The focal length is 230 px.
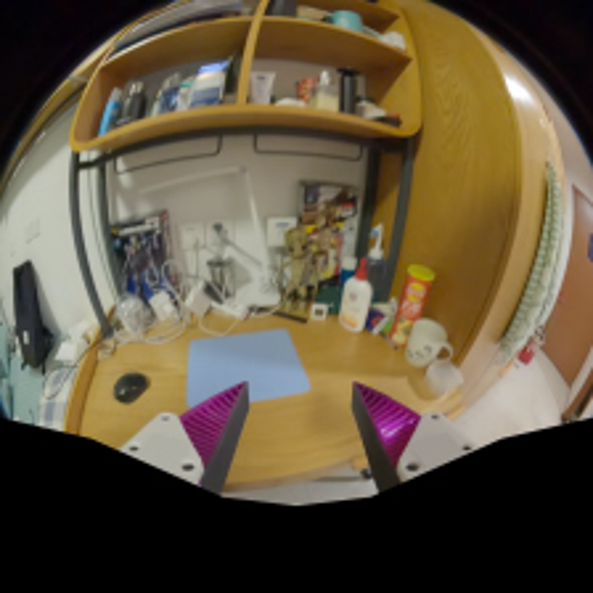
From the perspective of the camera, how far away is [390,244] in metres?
0.65

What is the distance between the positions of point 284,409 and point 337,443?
0.384 feet

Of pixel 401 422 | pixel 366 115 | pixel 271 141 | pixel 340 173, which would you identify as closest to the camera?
pixel 401 422

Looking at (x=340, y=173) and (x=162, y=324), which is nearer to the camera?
(x=162, y=324)

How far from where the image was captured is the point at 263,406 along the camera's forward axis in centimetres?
39.1

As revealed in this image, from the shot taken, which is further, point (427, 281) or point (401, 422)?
point (427, 281)

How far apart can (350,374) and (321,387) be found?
3.11 inches

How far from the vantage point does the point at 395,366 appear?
50.6 centimetres

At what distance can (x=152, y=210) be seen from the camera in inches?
23.10

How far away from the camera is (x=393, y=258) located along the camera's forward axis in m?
0.66

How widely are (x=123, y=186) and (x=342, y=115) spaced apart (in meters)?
0.66

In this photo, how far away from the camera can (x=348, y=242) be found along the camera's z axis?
79.3 cm

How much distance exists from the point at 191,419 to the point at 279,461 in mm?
291

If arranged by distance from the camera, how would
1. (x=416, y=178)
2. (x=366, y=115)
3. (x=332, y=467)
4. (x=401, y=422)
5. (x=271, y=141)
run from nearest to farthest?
1. (x=401, y=422)
2. (x=332, y=467)
3. (x=366, y=115)
4. (x=416, y=178)
5. (x=271, y=141)

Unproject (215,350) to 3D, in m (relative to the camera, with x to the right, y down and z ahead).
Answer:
(-0.180, 0.122, 0.484)

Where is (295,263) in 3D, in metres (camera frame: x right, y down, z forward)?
(-0.005, -0.098, 0.694)

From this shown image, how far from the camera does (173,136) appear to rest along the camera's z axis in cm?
44.8

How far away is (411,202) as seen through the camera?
1.852 ft

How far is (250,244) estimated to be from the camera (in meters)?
0.74

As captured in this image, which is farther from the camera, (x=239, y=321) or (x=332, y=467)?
(x=239, y=321)

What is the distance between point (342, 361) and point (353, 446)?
0.21 meters

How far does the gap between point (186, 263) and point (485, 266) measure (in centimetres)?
83.1

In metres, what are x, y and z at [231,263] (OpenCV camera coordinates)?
(-0.201, -0.100, 0.691)
